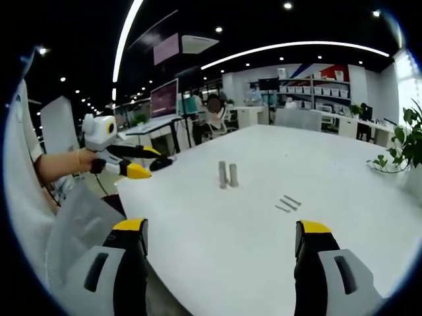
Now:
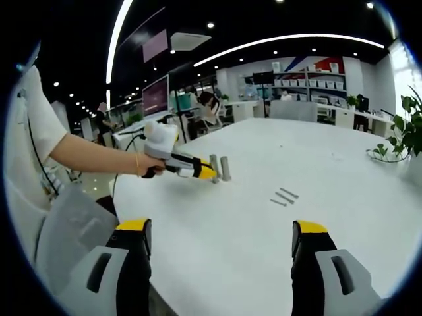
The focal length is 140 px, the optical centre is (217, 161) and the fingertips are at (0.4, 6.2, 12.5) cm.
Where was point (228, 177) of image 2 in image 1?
[235, 183]
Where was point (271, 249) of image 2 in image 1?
[275, 251]
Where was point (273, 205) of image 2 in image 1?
[277, 210]
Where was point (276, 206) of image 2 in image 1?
[280, 212]
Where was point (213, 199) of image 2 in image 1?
[219, 203]
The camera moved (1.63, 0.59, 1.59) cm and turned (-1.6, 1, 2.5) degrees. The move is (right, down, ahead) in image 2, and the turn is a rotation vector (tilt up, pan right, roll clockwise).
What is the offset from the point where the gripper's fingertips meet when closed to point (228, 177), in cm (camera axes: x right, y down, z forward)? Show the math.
In image 1: (235, 183)
Lens distortion: small
Corrected for the turn = (235, 183) rotated by (1.6, -1, -2.5) degrees = (233, 178)
Disparity in x = 233 − 228 = 5 px, too small to triangulate
Depth ≈ 37.4 cm
Right of the camera = (x − centre x) × depth / focal length = (228 − 217) × 37.4 / 140 = 2.9 cm
Down from the camera = (y − centre y) × depth / focal length = (177 − 161) × 37.4 / 140 = 4.3 cm
Offset = (right, down, depth) − fingertips = (2.9, 4.3, 37.4) − (0.4, 6.2, 12.5) = (2.5, -1.9, 24.9) cm
Between the fingers? no
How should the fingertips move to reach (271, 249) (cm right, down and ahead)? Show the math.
In image 1: (275, 251)
Lens distortion: too large to triangulate
Depth ≈ 17.6 cm
Right of the camera ≈ 8.4 cm
Down from the camera ≈ 13.9 cm
Offset = (right, down, depth) − fingertips = (8.4, 13.9, 17.6) − (0.4, 6.2, 12.5) = (8.0, 7.7, 5.1) cm
Between the fingers? no
